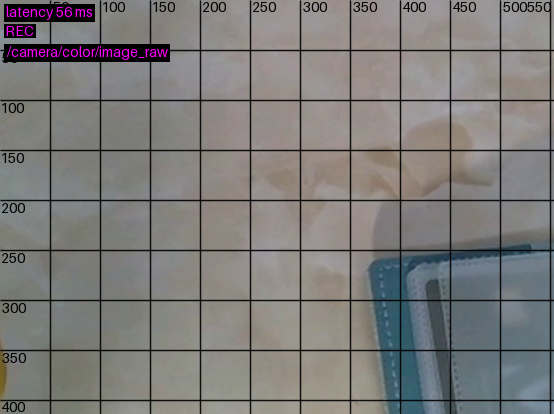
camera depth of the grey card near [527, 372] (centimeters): 19.6
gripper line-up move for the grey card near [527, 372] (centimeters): right 6.5; down 8.5
